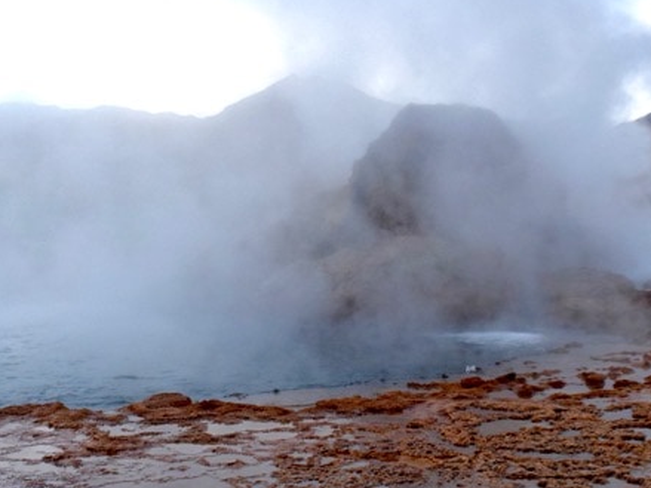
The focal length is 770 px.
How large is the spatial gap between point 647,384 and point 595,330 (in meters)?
2.92

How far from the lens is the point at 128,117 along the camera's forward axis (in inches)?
738

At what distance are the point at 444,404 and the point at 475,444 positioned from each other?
3.83 feet

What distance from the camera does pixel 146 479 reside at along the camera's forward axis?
15.7 feet

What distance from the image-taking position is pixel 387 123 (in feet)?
46.8

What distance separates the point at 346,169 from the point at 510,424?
26.9ft

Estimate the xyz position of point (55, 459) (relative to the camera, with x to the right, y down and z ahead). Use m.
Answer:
(-1.80, 1.44, 5.20)

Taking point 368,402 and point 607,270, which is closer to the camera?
point 368,402

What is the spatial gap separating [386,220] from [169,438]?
6.36 meters

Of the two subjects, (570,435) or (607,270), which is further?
(607,270)

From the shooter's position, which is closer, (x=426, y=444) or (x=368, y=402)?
(x=426, y=444)

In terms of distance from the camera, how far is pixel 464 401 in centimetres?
649

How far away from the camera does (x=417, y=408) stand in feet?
21.1

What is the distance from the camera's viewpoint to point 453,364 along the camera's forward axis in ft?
26.8

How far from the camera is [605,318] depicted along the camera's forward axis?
9.74 meters

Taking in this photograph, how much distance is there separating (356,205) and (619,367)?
5139 mm

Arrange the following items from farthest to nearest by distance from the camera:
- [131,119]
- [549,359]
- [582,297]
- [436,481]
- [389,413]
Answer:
[131,119] → [582,297] → [549,359] → [389,413] → [436,481]

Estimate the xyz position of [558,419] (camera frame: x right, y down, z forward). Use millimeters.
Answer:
(1768, 1328, 5781)

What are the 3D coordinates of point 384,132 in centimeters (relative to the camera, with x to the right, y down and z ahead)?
(93, -172, 1199)

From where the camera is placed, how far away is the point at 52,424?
610 centimetres

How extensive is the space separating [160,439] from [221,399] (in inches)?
52.9

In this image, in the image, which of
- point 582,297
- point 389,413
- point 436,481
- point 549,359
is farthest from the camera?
point 582,297

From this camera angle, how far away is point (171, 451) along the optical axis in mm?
5369
